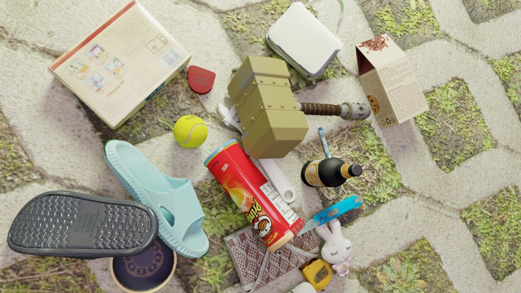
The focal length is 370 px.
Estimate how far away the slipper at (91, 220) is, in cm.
63.9
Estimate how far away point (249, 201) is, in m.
0.678
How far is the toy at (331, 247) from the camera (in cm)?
80.4
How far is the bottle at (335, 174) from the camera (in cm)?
75.1
